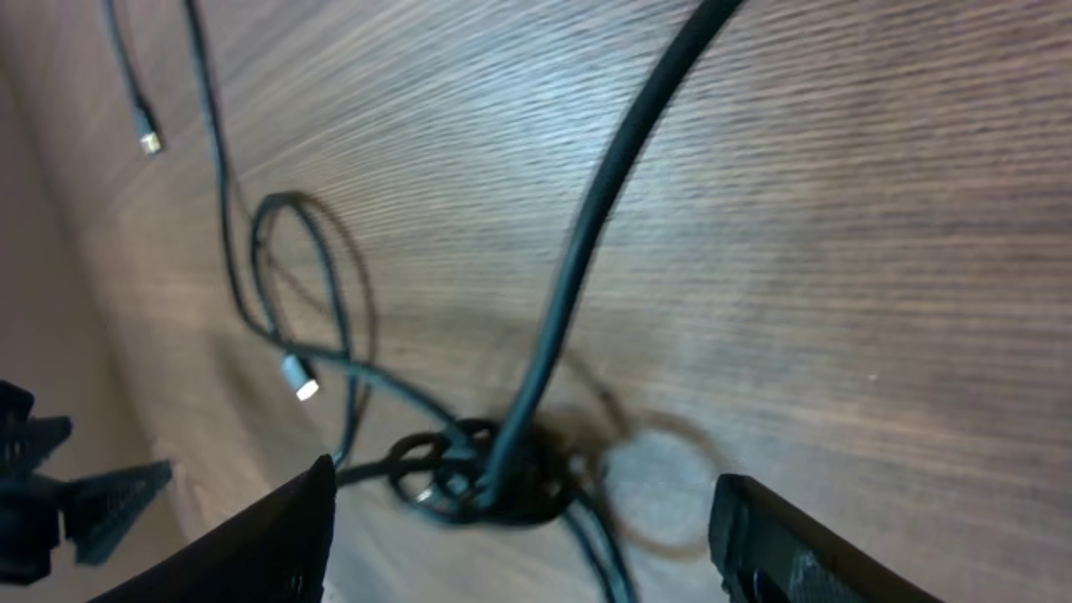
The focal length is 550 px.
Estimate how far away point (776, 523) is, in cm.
7.5
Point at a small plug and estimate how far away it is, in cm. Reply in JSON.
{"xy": [298, 374], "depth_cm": 32.6}
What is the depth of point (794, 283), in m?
0.125
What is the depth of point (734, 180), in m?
0.127
